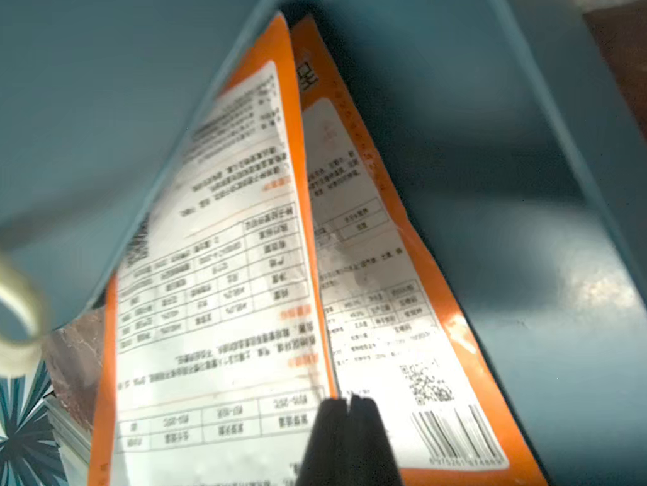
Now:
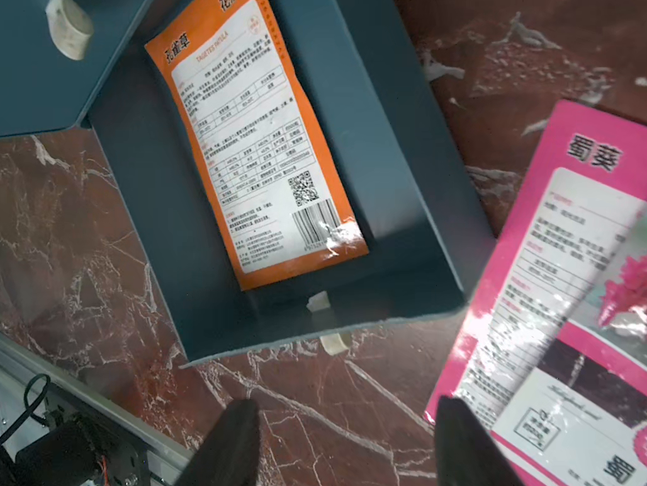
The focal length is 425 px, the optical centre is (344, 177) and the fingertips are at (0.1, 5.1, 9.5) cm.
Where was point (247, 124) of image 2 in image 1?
[323, 273]
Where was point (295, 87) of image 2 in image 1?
[406, 233]
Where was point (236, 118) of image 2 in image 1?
[304, 262]
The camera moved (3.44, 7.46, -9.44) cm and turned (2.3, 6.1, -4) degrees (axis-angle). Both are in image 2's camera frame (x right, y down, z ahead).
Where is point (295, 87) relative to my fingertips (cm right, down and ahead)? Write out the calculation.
In image 1: (406, 233)
Lens distortion: small
With the camera's turn undone = (406, 233) rotated by (-2.3, -6.1, 4) degrees = (356, 252)
Parallax in y = 252 − 87 = 165 px
Pixels from centre = 252 − 177 = 75 px
Depth = (focal length × move down − pixels from centre × move ahead) ÷ parallax = (425 × 7.46 − 75 × (-9.44)) ÷ 165 = (3170.5 − (-708)) ÷ 165 = 3878.5 ÷ 165 = 23.5 cm
Right of the camera ≈ -2.7 cm
Down from the camera ≈ -4.6 cm
From the fingertips = (right, down, depth) − fingertips = (-2.7, -4.6, 23.5) − (0.1, 5.1, 9.5) = (-2.8, -9.7, 14.0) cm
Would the fingertips close on that exact spot? no
